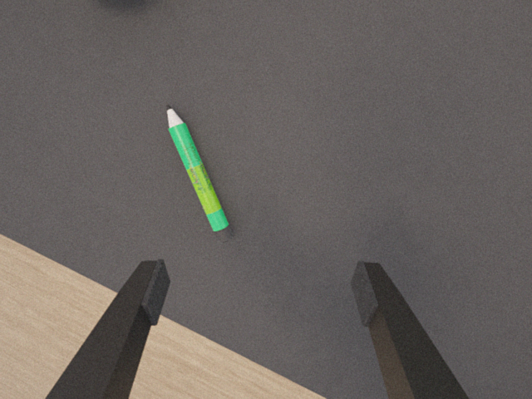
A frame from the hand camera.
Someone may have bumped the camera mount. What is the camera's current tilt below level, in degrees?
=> ~67 degrees
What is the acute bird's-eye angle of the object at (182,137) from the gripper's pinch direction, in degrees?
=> ~68 degrees
